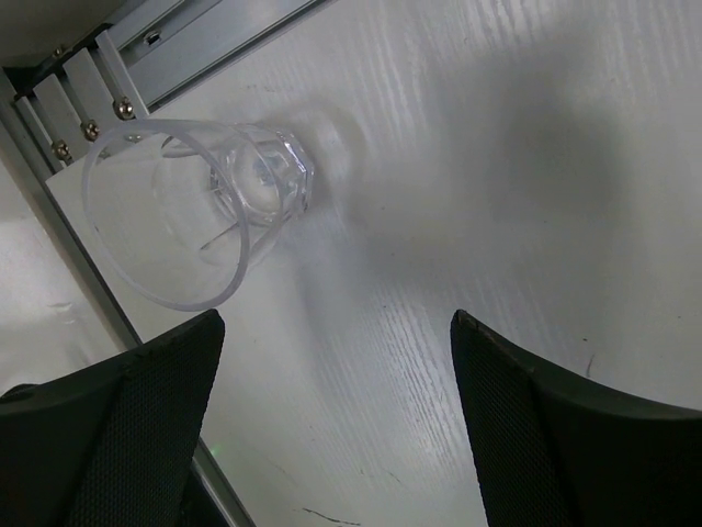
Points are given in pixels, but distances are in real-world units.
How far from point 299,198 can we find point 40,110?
0.576ft

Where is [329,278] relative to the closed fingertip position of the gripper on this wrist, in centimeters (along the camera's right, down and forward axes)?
(-0.4, -1.1, 5.9)

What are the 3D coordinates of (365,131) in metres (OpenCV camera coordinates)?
(0.006, -0.055, 0.175)

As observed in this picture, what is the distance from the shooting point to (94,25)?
22.2cm

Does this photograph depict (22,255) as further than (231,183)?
Yes

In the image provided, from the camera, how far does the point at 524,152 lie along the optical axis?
159 mm

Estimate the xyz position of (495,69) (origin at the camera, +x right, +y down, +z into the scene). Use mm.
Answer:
(51, -70, 151)

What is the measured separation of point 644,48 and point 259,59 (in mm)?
139

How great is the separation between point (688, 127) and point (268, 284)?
0.182 meters

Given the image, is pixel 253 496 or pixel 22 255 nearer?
pixel 22 255

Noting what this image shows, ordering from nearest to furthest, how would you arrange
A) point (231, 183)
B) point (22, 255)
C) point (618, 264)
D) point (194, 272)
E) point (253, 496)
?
point (618, 264) → point (231, 183) → point (194, 272) → point (22, 255) → point (253, 496)

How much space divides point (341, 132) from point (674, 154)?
4.70 inches

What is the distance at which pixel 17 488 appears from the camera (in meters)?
0.061

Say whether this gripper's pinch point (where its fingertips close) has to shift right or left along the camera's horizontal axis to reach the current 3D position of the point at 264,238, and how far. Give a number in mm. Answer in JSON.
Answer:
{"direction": "left", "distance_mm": 35}

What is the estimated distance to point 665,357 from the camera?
0.560 ft

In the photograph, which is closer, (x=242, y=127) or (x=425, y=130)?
(x=425, y=130)

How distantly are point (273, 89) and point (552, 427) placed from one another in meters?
0.162

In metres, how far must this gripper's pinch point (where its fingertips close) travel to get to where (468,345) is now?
0.047

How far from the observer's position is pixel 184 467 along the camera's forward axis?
0.118 m

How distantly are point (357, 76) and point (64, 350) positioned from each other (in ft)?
0.868

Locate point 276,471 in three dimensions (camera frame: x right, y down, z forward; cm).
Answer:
(-4.8, 13.3, 27.9)

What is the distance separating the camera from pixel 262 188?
0.196 meters

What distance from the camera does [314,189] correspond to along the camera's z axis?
0.631ft

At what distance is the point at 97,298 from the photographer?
262mm

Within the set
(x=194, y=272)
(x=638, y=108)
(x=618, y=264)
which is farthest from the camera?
(x=194, y=272)

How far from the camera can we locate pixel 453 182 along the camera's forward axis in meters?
0.172

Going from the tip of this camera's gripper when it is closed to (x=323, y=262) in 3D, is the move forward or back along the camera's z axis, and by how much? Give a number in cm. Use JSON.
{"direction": "forward", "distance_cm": 5.7}
